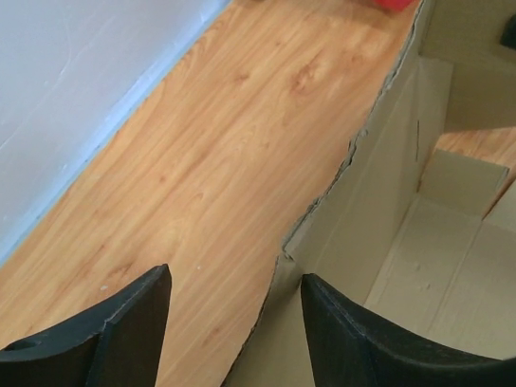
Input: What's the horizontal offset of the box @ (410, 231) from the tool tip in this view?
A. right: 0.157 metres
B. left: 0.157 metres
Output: A
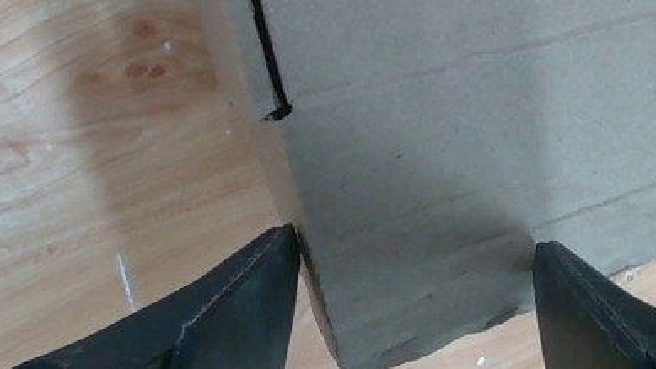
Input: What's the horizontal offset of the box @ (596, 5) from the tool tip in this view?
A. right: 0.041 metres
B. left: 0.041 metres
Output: A
